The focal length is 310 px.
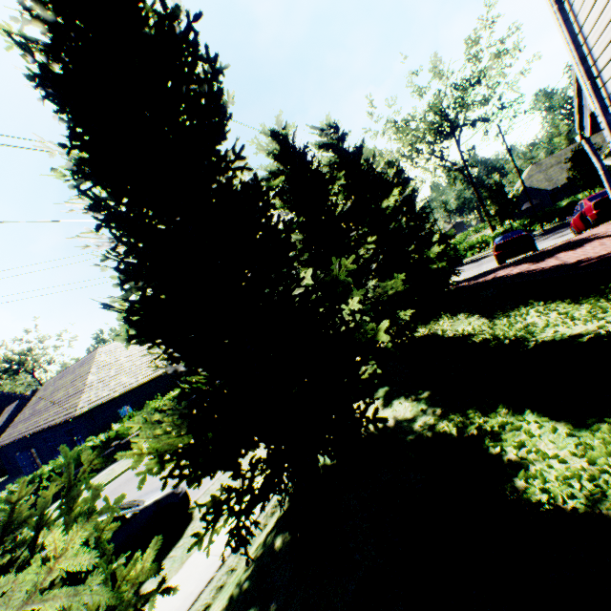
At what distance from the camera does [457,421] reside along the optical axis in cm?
547

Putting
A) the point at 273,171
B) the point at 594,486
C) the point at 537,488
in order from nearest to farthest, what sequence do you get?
the point at 594,486
the point at 537,488
the point at 273,171

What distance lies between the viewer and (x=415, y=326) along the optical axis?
10.6 m

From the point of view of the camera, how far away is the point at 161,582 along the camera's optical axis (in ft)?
10.7

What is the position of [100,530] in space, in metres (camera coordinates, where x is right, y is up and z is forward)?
(-2.55, -2.80, 3.81)

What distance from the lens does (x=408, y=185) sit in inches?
980

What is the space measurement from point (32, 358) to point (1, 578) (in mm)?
80082

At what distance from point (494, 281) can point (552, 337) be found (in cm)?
561

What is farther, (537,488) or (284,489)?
(284,489)

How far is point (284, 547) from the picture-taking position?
528 centimetres

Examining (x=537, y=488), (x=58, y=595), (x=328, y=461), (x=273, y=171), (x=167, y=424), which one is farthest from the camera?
(x=273, y=171)

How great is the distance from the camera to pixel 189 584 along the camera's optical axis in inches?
234

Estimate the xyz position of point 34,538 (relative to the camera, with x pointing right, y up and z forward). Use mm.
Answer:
(-2288, -1973, 2582)

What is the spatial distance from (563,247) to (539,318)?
276 inches

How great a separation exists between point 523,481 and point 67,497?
4.89 metres

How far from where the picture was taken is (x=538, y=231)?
106 feet

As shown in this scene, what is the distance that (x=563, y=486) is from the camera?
323 cm

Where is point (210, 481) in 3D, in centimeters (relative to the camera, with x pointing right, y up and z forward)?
(-316, -585, 1015)

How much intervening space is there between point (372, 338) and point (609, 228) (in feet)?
41.0

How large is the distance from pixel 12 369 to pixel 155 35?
77.9 meters

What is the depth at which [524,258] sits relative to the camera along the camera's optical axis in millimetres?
14312

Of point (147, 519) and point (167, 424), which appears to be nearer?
point (167, 424)

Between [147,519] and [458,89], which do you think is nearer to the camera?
[147,519]
